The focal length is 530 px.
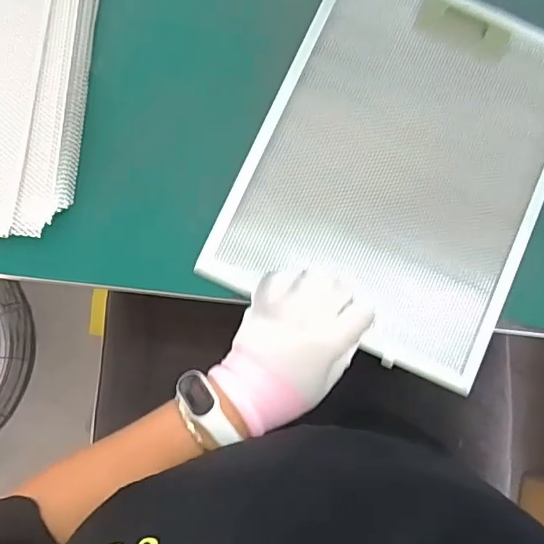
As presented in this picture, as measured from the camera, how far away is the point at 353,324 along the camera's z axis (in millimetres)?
408

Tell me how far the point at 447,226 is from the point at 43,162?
0.350 meters

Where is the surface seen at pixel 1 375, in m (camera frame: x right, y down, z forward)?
(-0.511, 0.196, 0.983)

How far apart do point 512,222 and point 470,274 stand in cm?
6.0

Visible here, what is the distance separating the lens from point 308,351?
1.308 feet

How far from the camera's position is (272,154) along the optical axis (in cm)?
47.0

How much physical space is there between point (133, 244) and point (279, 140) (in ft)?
0.516

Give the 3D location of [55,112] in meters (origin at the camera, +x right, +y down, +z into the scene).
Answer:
(-0.178, -0.130, 0.443)

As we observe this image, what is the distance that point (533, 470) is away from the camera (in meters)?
1.124

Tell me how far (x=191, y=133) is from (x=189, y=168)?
0.031 meters

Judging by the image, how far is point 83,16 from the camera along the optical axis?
472 mm

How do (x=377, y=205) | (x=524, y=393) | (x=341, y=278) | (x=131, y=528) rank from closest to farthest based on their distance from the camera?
(x=131, y=528), (x=341, y=278), (x=377, y=205), (x=524, y=393)

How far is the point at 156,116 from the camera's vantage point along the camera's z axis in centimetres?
47.0

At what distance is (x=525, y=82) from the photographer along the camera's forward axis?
0.503m

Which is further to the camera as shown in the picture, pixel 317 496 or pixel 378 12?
pixel 378 12

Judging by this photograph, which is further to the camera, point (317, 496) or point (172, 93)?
point (172, 93)

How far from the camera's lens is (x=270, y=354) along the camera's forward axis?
1.315 ft

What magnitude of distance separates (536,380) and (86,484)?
3.713ft

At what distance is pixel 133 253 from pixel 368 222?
0.689ft

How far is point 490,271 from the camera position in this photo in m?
0.466

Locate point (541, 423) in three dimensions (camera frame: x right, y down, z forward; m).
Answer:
(0.616, 0.346, 1.184)

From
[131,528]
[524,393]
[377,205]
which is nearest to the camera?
[131,528]

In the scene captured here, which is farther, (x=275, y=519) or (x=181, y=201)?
(x=181, y=201)
